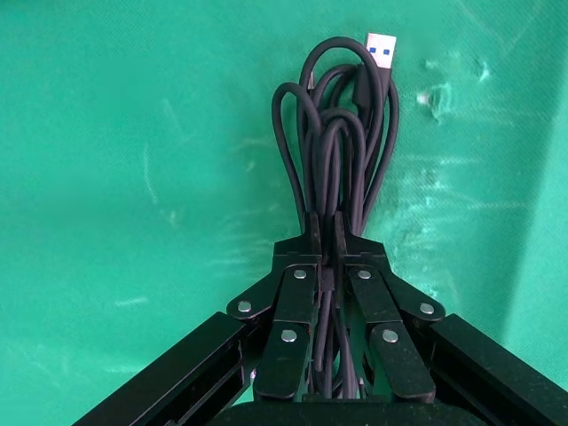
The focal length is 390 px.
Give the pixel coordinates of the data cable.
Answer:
(335,152)

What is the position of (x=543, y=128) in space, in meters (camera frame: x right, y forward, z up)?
(0.110, 0.157, 0.036)

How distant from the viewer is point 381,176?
16.3 cm

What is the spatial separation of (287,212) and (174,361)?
104 millimetres

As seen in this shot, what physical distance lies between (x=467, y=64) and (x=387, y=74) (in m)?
0.036

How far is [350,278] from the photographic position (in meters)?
0.120

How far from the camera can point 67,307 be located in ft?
0.701

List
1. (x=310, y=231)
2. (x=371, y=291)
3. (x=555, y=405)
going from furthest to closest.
(x=310, y=231)
(x=371, y=291)
(x=555, y=405)

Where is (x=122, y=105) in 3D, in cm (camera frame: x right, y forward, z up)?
(-7.4, 18.2, 5.0)

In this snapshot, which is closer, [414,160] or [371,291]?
[371,291]

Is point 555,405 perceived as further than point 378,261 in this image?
No

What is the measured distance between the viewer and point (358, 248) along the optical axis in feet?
0.463

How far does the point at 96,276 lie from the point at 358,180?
5.71 inches

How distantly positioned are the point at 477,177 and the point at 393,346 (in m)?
0.109

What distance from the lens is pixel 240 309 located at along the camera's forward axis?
108 mm

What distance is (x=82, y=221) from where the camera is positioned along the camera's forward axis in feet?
0.654

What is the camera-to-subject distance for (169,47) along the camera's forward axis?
0.172 metres

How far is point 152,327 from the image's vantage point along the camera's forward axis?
0.209 metres
